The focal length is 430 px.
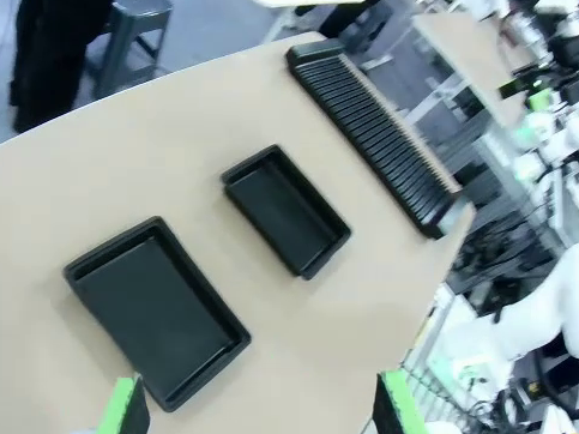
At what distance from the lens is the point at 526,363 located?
2525 mm

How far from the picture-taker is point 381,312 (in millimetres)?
673

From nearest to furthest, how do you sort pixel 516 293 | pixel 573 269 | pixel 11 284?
pixel 11 284, pixel 573 269, pixel 516 293

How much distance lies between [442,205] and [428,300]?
0.240 metres

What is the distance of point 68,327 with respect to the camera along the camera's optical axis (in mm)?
406

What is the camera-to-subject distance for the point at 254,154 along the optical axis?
2.118 ft

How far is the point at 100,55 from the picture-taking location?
1659mm

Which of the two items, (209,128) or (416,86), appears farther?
(416,86)

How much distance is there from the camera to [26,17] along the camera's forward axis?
112.4 centimetres

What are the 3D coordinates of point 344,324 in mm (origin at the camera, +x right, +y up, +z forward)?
(82, -156, 620)

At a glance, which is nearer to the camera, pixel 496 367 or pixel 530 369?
pixel 496 367

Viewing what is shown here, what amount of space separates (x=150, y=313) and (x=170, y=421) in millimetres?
124

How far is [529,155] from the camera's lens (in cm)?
186.8

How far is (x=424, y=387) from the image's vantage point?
32.73 inches

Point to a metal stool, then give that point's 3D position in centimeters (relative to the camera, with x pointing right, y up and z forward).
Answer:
(137, 23), at (-53.8, 71.2, 140.1)

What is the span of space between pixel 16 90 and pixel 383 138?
1.329 m

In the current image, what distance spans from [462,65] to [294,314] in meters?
1.490

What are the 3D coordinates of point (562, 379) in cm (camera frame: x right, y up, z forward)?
(175.9, -98.5, 223.3)
